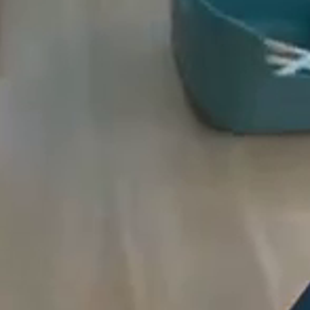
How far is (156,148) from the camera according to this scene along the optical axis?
38.5 cm

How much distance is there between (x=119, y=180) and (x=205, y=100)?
0.232ft

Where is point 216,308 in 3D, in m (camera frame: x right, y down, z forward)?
(0.028, 0.068, 0.307)

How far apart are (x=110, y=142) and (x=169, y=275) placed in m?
0.094

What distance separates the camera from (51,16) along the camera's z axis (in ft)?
1.555

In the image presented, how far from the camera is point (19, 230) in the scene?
13.05 inches

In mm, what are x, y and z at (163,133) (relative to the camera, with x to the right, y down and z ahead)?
(6, -12, 395)

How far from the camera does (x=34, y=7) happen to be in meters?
0.478

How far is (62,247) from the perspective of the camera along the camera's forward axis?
0.326 meters

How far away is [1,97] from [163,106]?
0.287ft

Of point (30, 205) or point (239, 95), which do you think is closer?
point (30, 205)

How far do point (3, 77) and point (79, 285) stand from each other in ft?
0.506

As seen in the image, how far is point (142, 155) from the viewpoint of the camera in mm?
379

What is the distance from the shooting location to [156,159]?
0.377 m

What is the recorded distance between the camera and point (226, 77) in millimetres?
370

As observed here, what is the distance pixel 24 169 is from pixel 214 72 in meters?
0.108

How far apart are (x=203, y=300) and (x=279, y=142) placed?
12.6cm

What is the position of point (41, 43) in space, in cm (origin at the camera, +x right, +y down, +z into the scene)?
(-6.6, -6.8, 44.7)

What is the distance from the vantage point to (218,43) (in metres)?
0.359
